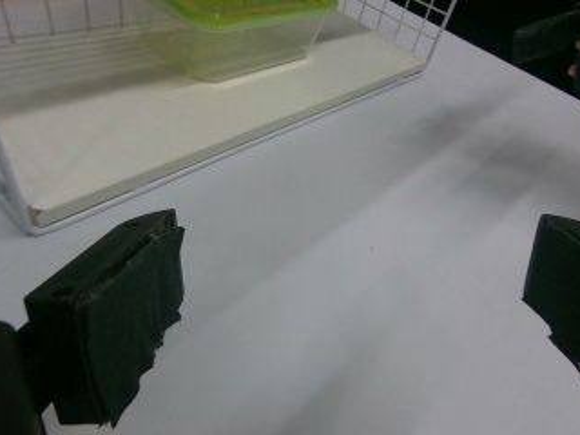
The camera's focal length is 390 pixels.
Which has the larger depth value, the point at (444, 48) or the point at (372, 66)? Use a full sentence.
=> From the camera's viewpoint, the farther of the point at (444, 48) and the point at (372, 66) is the point at (444, 48).
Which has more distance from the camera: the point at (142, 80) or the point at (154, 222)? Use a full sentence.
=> Looking at the point at (154, 222) and the point at (142, 80), the one further back is the point at (142, 80).
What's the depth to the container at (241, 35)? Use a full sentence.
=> Measured from the camera, the container at (241, 35) is 0.281 m away.
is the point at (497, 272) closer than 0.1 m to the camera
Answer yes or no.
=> No
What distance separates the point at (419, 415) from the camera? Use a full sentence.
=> Along the camera's viewing axis, the point at (419, 415) is 0.167 m out.
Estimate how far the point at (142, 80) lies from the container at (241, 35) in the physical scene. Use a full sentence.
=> Going straight from the container at (241, 35) to the point at (142, 80) covers 0.076 m.
